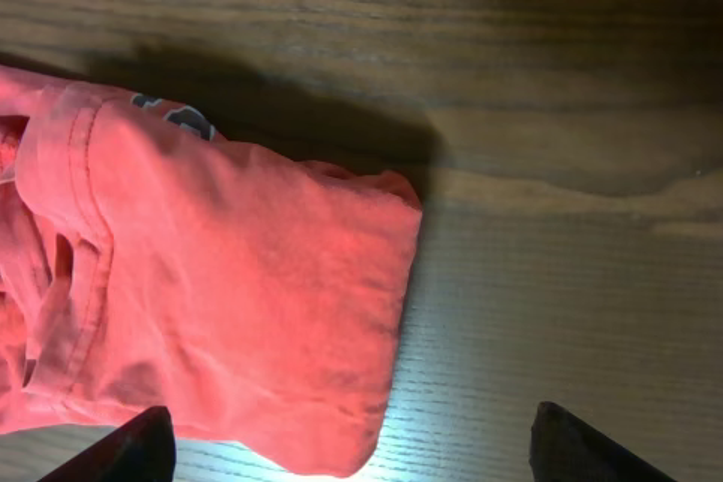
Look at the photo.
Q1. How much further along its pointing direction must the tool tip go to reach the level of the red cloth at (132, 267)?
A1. 11.1 centimeters

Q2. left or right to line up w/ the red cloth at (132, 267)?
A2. Left

